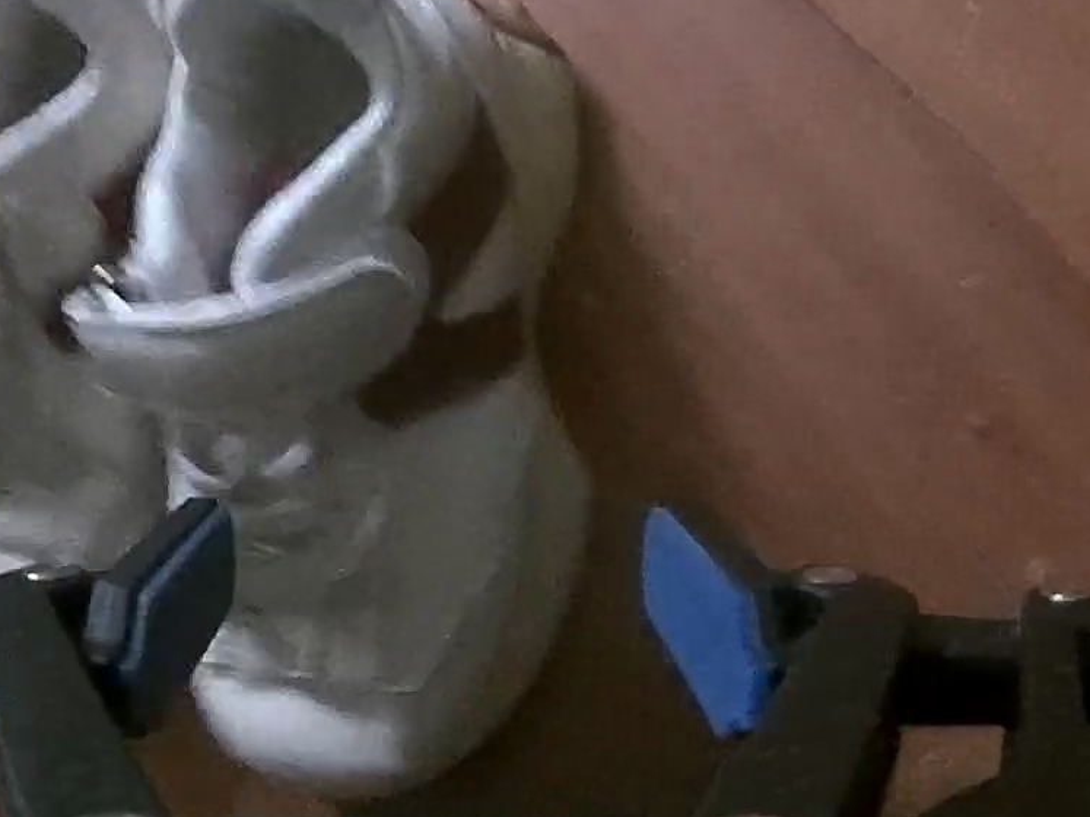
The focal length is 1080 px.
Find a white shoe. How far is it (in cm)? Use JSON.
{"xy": [359, 178], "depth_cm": 16.7}
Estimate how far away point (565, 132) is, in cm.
17.9
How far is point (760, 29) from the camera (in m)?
0.168
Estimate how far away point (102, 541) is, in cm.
20.3
